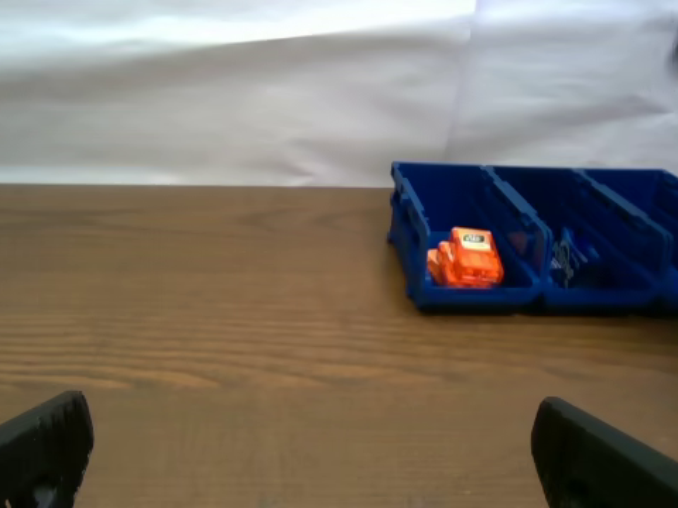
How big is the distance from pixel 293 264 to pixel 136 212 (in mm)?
216

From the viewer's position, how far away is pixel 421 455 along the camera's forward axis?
28.5 centimetres

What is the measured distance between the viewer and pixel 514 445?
29.8cm

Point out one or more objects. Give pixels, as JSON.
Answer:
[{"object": "tray", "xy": [595, 288]}]

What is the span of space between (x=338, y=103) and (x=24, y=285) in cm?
39.4

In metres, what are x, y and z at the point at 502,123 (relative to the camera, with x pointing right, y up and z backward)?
(0.205, 0.166, -0.597)

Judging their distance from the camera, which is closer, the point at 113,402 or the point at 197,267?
the point at 113,402

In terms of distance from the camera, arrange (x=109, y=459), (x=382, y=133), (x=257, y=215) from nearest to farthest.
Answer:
(x=109, y=459)
(x=257, y=215)
(x=382, y=133)

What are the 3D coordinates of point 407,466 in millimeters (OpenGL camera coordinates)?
(41, -128, -278)

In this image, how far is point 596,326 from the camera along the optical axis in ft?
1.340

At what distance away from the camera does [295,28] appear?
0.515 m

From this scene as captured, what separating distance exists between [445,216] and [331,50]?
23.2 cm

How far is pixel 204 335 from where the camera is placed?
35.8cm

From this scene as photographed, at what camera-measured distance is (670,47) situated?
1.879ft

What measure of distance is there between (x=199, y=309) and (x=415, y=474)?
8.51 inches

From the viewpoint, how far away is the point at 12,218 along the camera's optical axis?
497mm

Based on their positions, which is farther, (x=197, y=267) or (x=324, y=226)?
(x=324, y=226)

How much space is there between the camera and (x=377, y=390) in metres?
0.326
